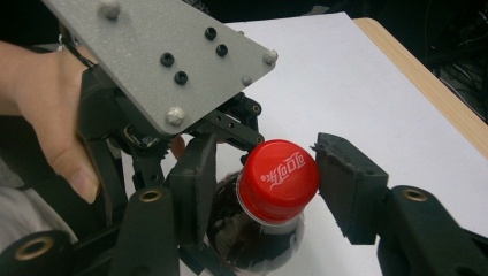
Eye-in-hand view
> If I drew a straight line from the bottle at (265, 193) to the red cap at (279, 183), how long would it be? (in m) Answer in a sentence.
The real-world distance between the bottle at (265, 193) and the red cap at (279, 183) is approximately 0.008 m.
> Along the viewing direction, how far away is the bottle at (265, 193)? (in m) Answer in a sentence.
Relative to the camera, the bottle at (265, 193) sits at a depth of 0.100 m.
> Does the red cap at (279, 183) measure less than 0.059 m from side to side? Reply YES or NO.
YES
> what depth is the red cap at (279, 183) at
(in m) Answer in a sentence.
Seen from the camera, the red cap at (279, 183) lies at a depth of 0.103 m.
